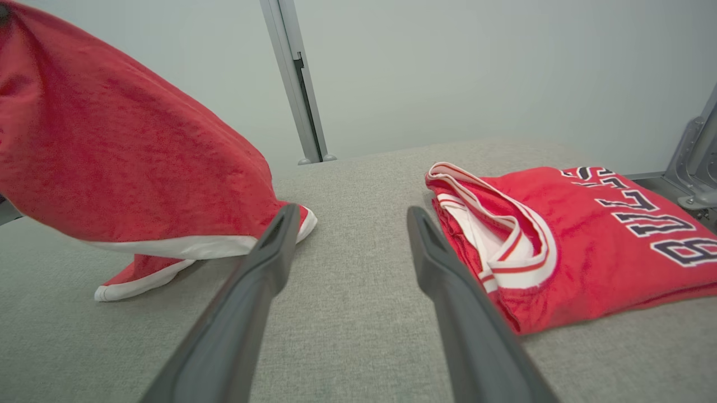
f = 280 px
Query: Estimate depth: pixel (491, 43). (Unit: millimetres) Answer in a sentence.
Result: Relative to the camera, pixel (491, 43) sits at a depth of 589 mm.
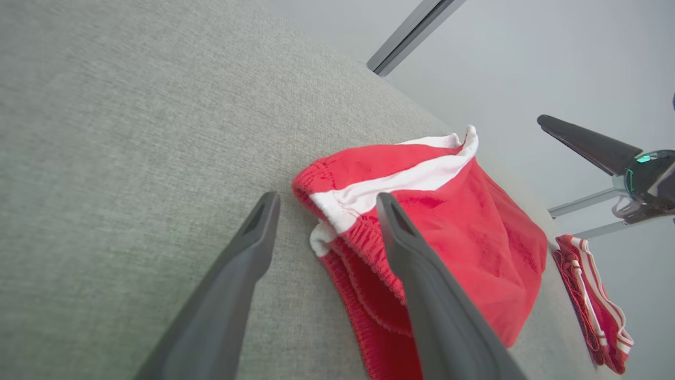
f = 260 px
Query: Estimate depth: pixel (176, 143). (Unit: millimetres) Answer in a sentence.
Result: Relative to the camera, pixel (176, 143) sits at a depth of 125 mm.
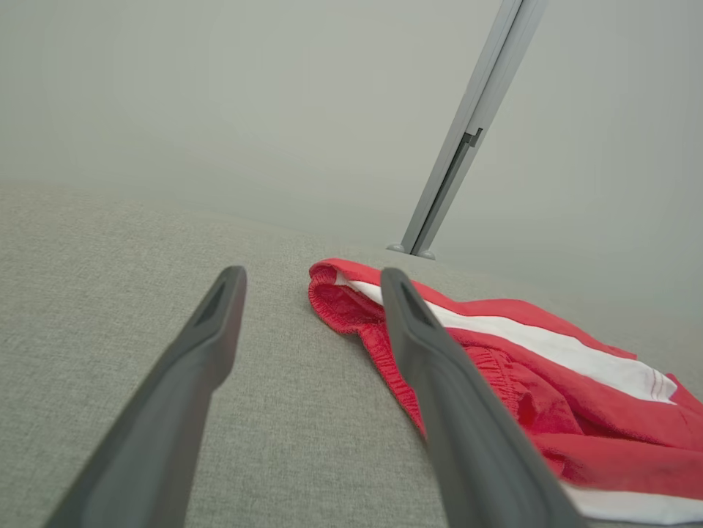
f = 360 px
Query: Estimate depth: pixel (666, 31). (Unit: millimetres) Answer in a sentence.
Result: Relative to the camera, pixel (666, 31) sits at a depth of 587 mm.
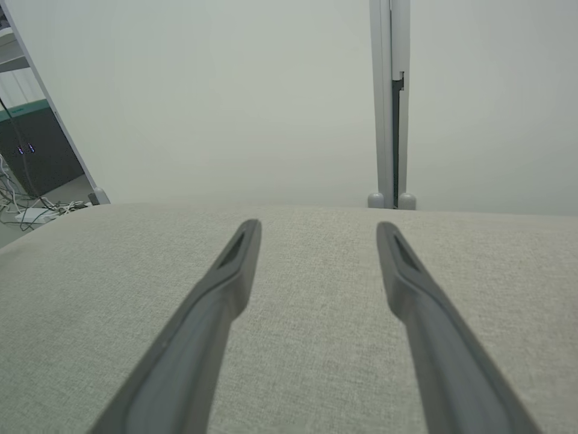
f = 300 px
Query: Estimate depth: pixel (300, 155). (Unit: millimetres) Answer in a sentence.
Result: Relative to the camera, pixel (300, 155) sits at a depth of 712 mm.
